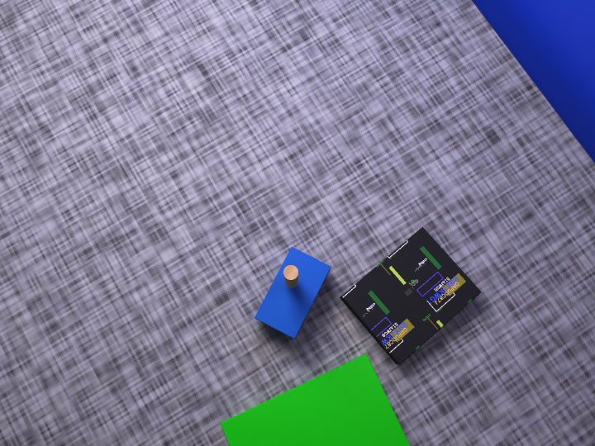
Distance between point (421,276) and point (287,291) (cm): 13.1
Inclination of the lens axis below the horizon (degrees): 78
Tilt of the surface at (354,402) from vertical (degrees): 90
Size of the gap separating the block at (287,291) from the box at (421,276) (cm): 2.1
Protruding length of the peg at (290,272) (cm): 6.9
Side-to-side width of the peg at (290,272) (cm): 1.2
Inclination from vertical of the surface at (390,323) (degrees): 90
